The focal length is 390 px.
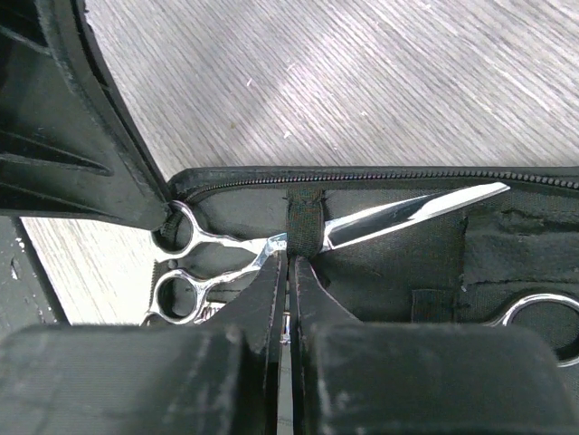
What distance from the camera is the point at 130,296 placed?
0.703 feet

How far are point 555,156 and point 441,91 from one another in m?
0.05

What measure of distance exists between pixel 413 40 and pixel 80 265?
215mm

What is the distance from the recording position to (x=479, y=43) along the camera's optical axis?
14.8 cm

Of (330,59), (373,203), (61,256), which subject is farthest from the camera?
(61,256)

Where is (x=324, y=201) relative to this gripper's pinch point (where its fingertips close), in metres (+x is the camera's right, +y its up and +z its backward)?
(0.014, 0.023, -0.002)

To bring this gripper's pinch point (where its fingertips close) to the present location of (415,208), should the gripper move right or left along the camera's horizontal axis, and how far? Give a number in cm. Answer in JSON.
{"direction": "right", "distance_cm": 4.7}

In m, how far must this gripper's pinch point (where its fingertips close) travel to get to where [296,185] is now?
0.03

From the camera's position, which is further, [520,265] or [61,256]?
[61,256]

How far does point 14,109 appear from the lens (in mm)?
120

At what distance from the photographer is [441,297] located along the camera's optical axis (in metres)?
0.14

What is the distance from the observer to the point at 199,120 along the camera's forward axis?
0.20 m

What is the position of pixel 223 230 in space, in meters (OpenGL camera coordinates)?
(-0.029, -0.006, -0.172)

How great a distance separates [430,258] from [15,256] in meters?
0.26

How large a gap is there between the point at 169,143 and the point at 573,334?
196 millimetres

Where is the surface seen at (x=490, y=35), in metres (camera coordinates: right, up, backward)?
(0.077, 0.069, -0.147)

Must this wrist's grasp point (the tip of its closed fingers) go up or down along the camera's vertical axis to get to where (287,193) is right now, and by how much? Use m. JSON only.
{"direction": "up", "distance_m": 0.027}

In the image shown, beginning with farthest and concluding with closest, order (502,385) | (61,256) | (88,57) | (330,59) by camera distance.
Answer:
(61,256) → (330,59) → (88,57) → (502,385)

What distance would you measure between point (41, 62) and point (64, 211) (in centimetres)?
5.5

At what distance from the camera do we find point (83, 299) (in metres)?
0.23

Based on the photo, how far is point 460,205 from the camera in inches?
5.51

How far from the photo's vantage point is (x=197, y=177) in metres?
0.17

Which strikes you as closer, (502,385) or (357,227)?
(502,385)

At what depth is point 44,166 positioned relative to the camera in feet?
0.43

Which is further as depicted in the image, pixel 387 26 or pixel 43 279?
pixel 43 279

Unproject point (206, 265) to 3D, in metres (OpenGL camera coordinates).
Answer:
(-0.038, -0.022, -0.180)

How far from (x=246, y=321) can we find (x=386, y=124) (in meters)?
0.11
